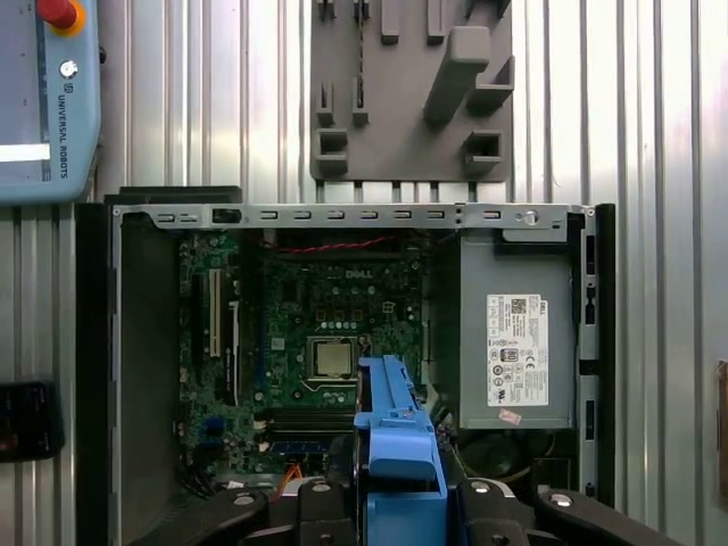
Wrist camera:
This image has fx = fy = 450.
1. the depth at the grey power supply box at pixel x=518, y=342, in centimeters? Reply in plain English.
Relative to the camera, the grey power supply box at pixel x=518, y=342 sits at a depth of 31.0 cm.
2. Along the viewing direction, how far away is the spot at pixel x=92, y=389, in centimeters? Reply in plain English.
The distance between the lens and the spot at pixel x=92, y=389 is 29.4 cm.
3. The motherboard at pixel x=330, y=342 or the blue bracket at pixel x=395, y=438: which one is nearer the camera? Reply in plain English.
Of the motherboard at pixel x=330, y=342 and the blue bracket at pixel x=395, y=438, the shallower in depth is the blue bracket.
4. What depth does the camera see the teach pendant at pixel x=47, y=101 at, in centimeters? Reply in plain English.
The camera's distance to the teach pendant at pixel x=47, y=101 comes out to 42.4 cm.
